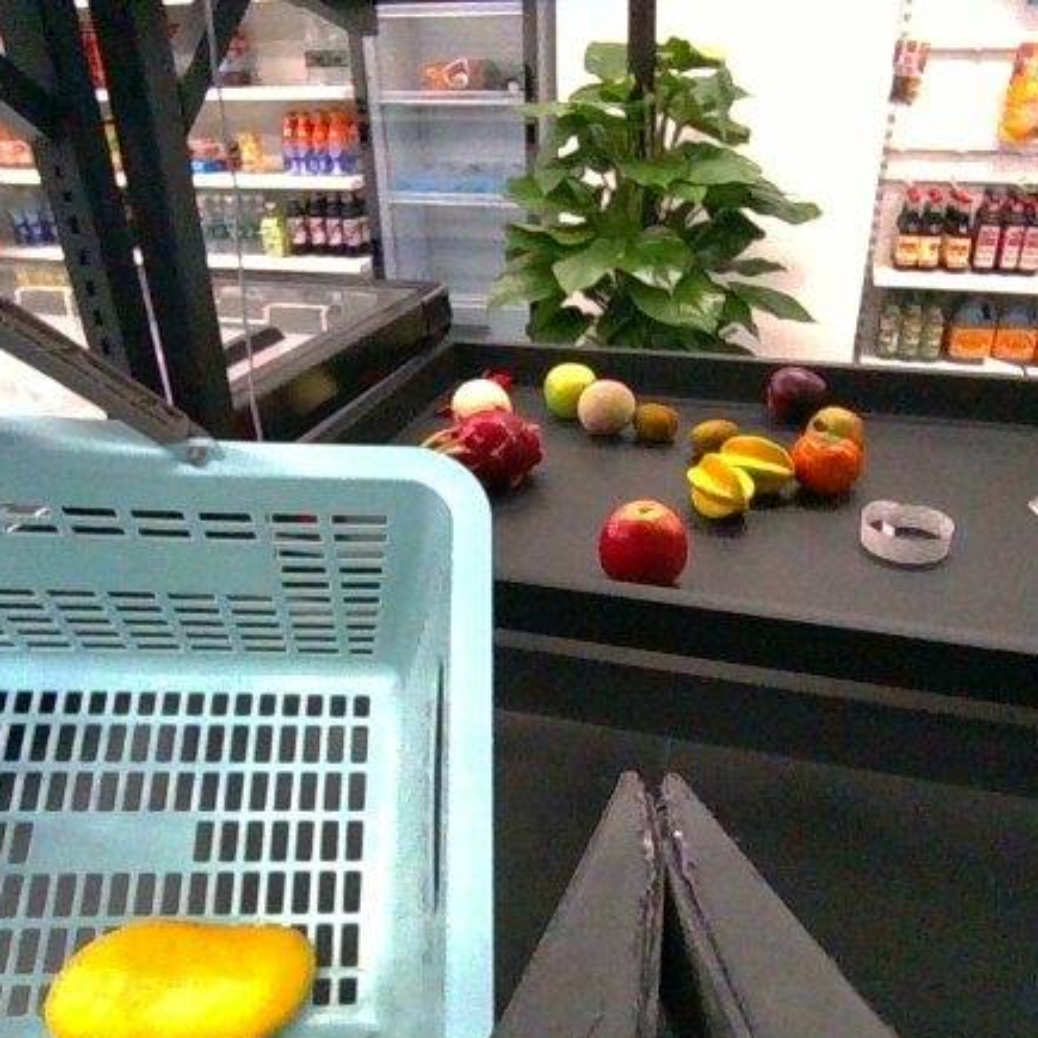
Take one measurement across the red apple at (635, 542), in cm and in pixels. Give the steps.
True span ≈ 8.9 cm
Opposite edges: (600, 542), (686, 542)
Span in pixels = 686 - 600 = 86 px
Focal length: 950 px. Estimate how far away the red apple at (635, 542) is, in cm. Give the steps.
Distance = focal length * true span / span in pixels = 950 * 8.9 / 86 = 98.3 cm
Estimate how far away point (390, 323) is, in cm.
145.0
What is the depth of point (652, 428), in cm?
131.5
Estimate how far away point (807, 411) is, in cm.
134.8
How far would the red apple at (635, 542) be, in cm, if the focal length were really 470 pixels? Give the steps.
Distance = focal length * true span / span in pixels = 470 * 8.9 / 86 = 48.6 cm
